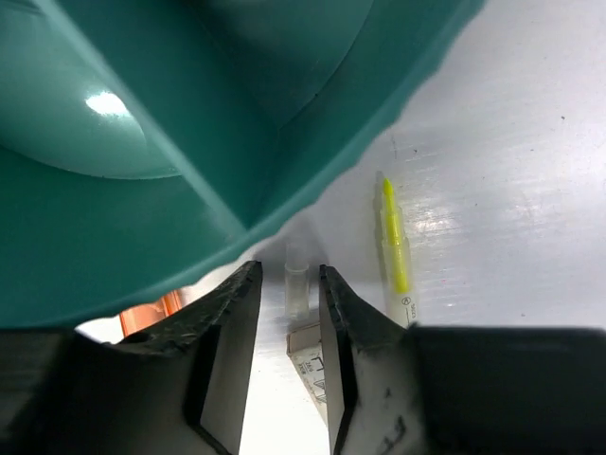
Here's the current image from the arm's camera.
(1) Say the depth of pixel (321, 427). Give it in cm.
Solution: 18.6 cm.
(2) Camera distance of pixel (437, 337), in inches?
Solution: 1.3 in.
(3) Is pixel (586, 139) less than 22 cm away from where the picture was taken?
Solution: Yes.
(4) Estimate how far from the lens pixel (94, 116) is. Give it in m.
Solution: 0.128 m.
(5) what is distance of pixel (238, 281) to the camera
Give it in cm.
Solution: 12.0 cm.
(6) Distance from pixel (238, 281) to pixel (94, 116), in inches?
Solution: 3.0 in.
